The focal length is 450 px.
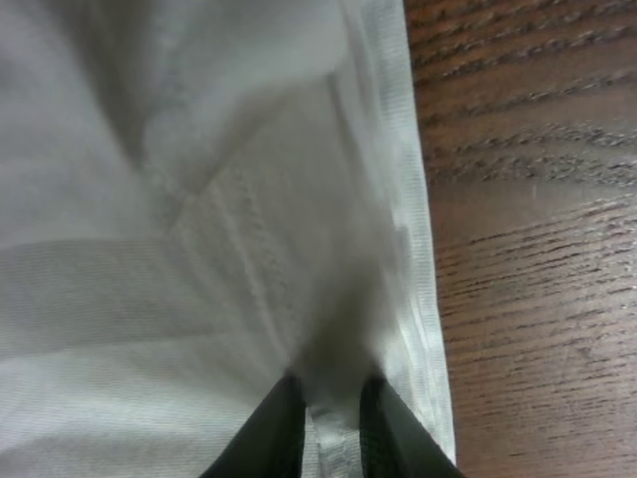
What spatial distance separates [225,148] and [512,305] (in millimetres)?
60

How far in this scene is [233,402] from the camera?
10.5 centimetres

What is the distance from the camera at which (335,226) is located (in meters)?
0.081

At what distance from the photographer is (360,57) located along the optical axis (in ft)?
0.224

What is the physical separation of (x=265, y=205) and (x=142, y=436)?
0.244 feet

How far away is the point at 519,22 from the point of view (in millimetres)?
64

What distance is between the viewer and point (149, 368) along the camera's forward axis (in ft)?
0.338

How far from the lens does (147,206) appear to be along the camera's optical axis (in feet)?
0.277

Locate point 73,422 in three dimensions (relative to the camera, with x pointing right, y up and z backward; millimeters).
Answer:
(-62, -46, -115)

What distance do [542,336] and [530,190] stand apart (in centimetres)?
3.1

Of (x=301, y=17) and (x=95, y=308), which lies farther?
(x=95, y=308)

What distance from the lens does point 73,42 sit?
72mm

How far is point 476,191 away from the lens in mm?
76

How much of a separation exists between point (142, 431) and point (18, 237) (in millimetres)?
56

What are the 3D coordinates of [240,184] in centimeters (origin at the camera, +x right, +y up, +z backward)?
(-1.4, 1.0, -8.0)

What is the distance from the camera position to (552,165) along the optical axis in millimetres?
72

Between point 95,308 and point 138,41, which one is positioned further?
point 95,308

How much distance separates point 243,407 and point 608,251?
0.270ft

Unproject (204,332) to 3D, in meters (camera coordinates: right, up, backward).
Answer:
(-0.024, -0.020, -0.096)

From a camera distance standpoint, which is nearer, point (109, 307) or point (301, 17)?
point (301, 17)

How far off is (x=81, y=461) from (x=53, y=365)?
1.36 inches
